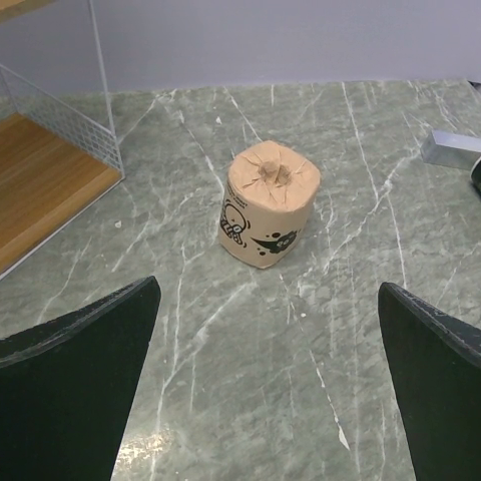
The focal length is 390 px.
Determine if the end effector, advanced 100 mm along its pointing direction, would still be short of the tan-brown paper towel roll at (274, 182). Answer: Yep.
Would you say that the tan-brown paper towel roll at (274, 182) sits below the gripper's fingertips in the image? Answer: Nope.
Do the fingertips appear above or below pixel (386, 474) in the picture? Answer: Above.
